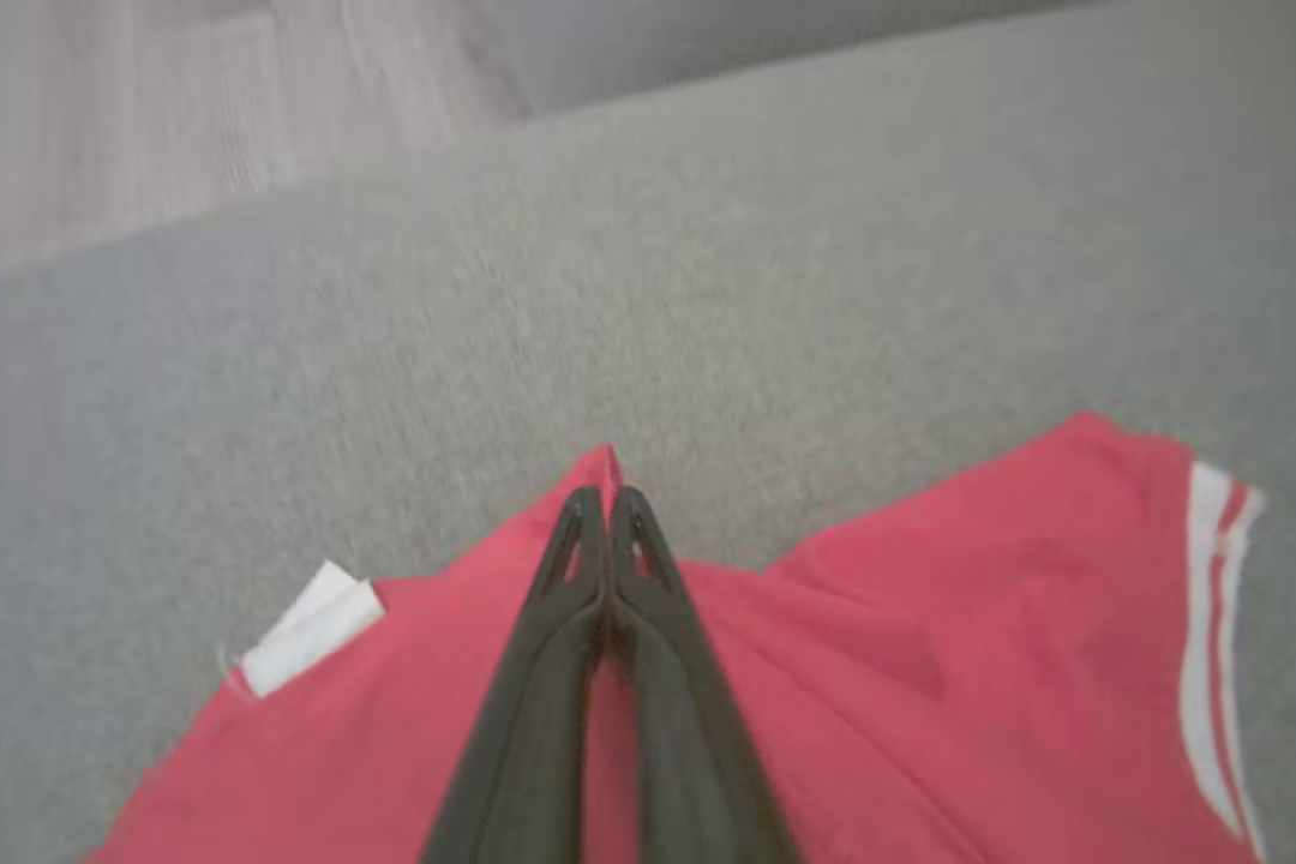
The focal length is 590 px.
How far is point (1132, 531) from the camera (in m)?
0.152
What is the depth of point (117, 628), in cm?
15.6
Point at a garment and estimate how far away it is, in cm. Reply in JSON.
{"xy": [916, 673], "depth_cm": 13.6}
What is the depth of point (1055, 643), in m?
0.141
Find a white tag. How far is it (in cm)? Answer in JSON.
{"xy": [311, 627], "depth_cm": 15.0}
